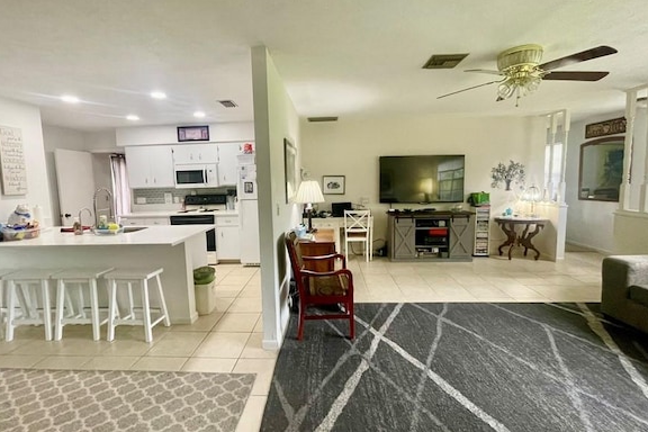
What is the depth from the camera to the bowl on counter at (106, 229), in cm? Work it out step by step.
Edges: (95, 233), (122, 226)
True size across the view ≈ 28.9 cm
Apparent size = √((122 - 95)² + (233 - 226)²) = 28 px
Focal length ≈ 290 px
Depth = focal length · true size / apparent size = 290 · 28.9 / 28 = 299.3 cm
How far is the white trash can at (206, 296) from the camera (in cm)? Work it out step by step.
Edges: (204, 283), (205, 315)
True size across the view ≈ 33.8 cm
Apparent size = √((205 - 204)² + (315 - 283)²) = 32 px
Depth = focal length · true size / apparent size = 290 · 33.8 / 32 = 306.3 cm
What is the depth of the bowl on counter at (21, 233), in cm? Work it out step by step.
Edges: (2, 234), (40, 232)
True size across the view ≈ 37.7 cm
Apparent size = √((40 - 2)² + (234 - 232)²) = 38 px
Depth = focal length · true size / apparent size = 290 · 37.7 / 38 = 287.7 cm
